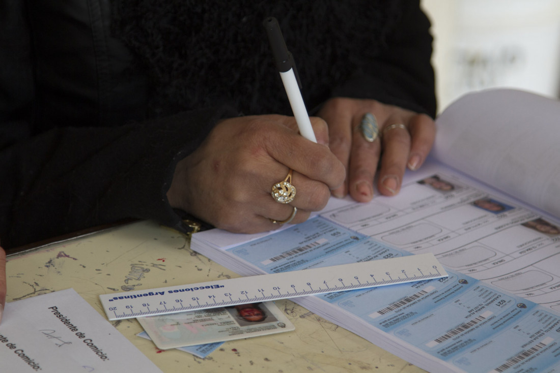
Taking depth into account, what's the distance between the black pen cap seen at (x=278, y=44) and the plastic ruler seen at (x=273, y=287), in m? Around 0.154 m.
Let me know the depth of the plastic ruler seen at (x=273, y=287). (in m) Around 0.451 m.
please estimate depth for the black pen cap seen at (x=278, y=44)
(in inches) Around 19.1 in.
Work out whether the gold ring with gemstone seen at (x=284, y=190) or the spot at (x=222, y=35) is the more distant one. The spot at (x=222, y=35).
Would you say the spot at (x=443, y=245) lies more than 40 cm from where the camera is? Yes.
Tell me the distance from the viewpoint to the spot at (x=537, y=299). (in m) Around 0.452 m.
